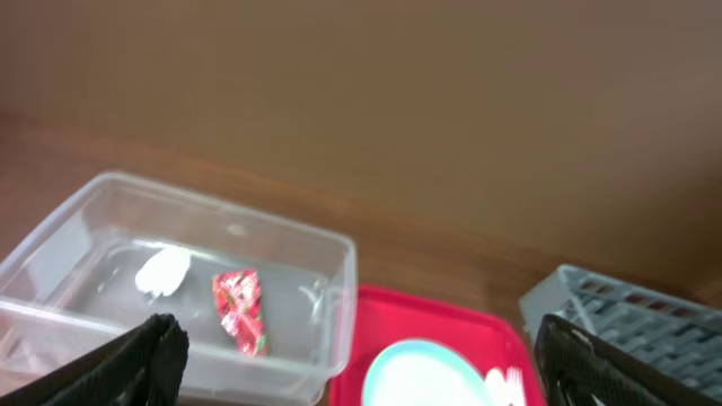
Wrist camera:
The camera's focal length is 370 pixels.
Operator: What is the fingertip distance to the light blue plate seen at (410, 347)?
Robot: 42.7 cm.
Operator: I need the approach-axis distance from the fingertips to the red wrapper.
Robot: 30.6 cm.
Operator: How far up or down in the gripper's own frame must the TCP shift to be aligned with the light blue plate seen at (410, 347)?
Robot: Down by 31.4 cm.
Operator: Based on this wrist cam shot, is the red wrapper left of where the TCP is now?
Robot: Yes.
